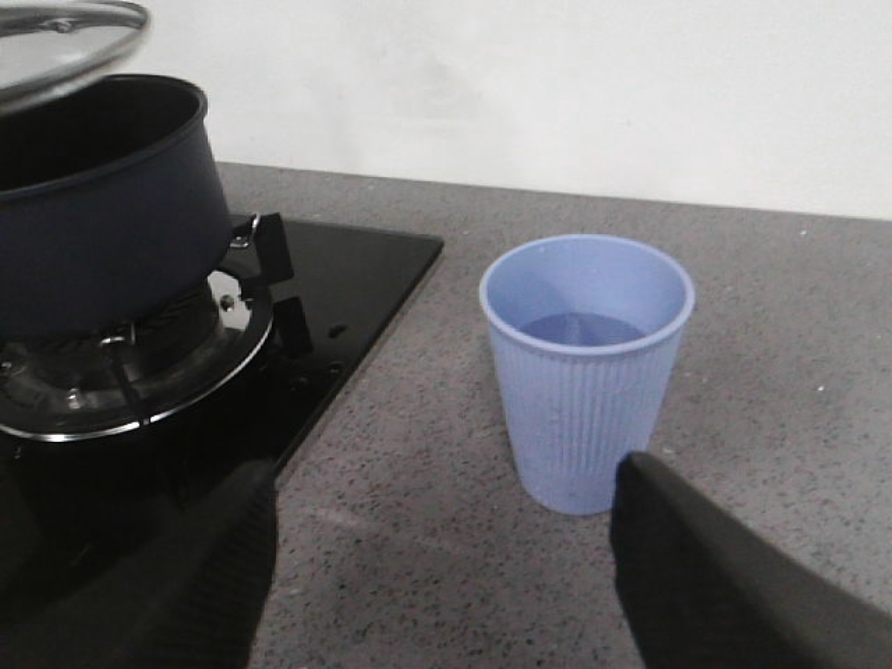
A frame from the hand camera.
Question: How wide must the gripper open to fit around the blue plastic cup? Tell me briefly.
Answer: The physical width of the blue plastic cup comes out to 0.071 m.

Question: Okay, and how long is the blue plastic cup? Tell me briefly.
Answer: Along its longest axis, the blue plastic cup measures 0.120 m.

